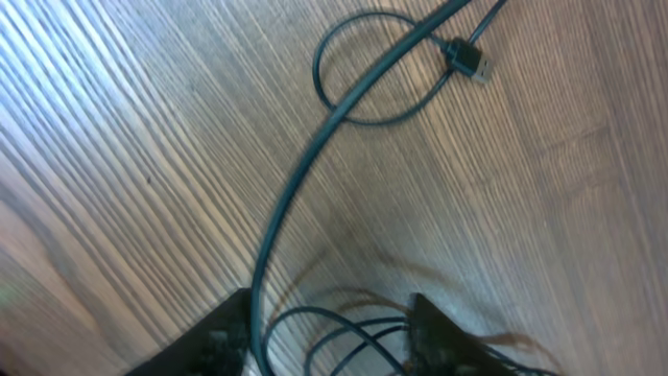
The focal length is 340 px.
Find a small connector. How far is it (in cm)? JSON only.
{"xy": [467, 59], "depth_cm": 18.5}
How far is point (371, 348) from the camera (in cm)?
25.9
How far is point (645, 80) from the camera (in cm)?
19.8
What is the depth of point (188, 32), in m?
0.176
